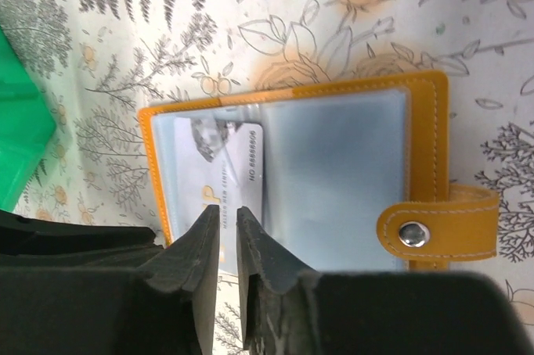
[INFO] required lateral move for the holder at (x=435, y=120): right
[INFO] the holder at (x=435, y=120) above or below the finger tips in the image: above
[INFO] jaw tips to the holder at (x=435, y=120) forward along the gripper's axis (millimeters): 11
